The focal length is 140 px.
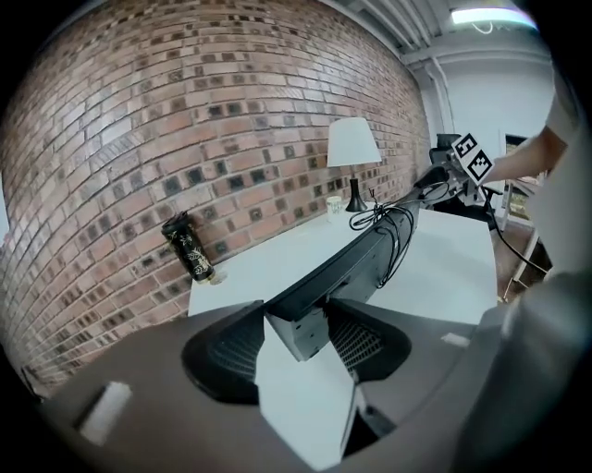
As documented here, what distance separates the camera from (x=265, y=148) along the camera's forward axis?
17.18 inches

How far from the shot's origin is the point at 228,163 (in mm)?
390

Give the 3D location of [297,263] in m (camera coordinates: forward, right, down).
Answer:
(0.357, 0.005, 0.078)

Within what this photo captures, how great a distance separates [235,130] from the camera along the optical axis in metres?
0.371

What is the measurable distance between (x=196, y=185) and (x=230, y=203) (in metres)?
0.121

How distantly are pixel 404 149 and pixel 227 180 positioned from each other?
1.547m

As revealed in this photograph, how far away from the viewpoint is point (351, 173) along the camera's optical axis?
0.667 metres

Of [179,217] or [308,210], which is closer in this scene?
[179,217]

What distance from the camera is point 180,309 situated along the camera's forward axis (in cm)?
39.8

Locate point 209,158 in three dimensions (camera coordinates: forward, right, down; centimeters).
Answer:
(35.7, -26.2, -23.1)

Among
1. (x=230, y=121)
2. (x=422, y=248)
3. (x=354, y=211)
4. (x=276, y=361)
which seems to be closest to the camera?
(x=276, y=361)

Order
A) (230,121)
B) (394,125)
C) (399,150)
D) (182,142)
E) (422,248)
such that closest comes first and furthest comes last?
(422,248), (182,142), (230,121), (394,125), (399,150)

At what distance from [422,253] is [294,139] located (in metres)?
0.554

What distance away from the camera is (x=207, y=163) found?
1.174 ft

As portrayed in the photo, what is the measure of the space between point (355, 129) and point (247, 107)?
0.379 m

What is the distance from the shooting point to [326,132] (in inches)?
21.39

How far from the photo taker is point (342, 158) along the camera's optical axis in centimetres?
44.5

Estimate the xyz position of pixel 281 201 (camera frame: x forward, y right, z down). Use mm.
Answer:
(520, -52, -122)

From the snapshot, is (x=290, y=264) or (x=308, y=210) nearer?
(x=290, y=264)

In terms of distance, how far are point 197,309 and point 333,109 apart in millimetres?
926

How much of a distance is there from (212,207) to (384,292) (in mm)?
496

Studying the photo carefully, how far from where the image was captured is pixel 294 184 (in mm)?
529

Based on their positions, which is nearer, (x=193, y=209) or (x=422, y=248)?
(x=422, y=248)
